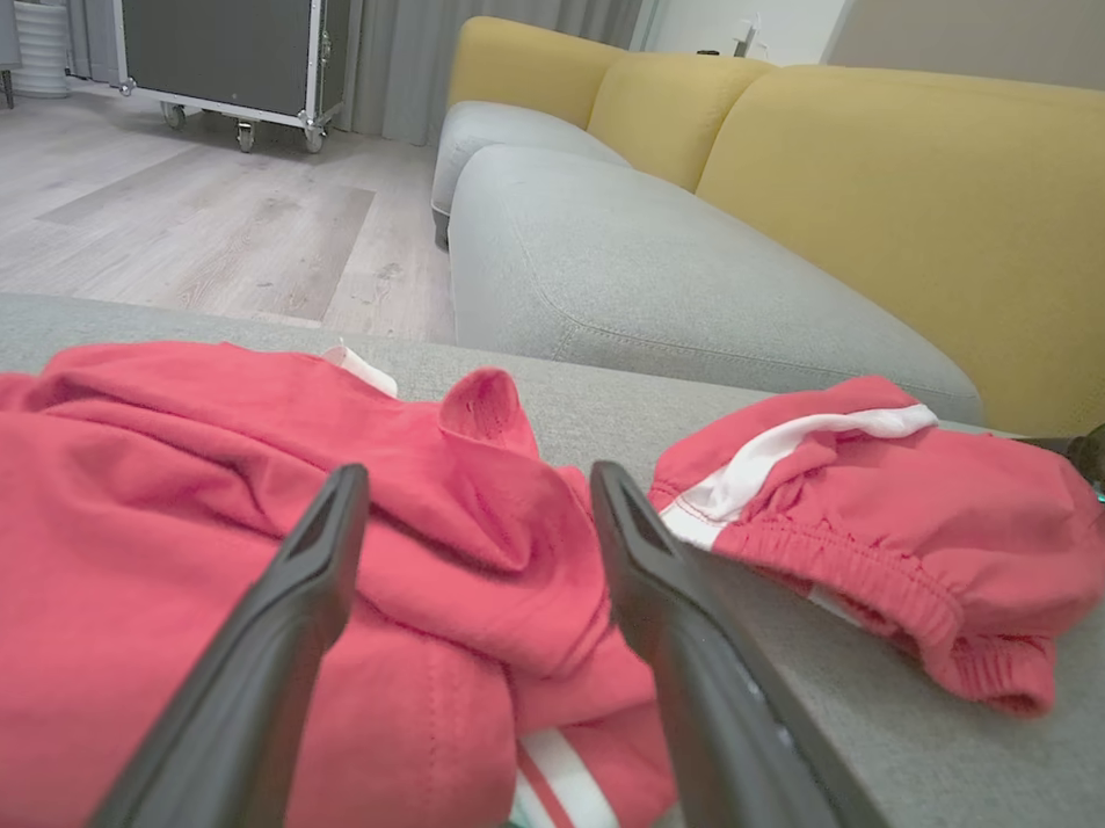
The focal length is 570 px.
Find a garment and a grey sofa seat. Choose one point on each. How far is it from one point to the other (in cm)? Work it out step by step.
Garment: at (936, 530), depth ≈ 17.3 cm
Grey sofa seat: at (611, 275), depth ≈ 60.0 cm
Offset across the image ≈ 20.0 cm
Depth offset = 60.0 - 17.3 = 42.7 cm
Total distance = sqrt(offset across the image^2 + depth offset^2) = sqrt(20.0^2 + 42.7^2) = 47.2 cm
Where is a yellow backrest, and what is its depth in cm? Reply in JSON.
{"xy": [1003, 203], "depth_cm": 68.5}
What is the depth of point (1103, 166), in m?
0.58
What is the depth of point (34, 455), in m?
0.12
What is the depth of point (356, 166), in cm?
235.6
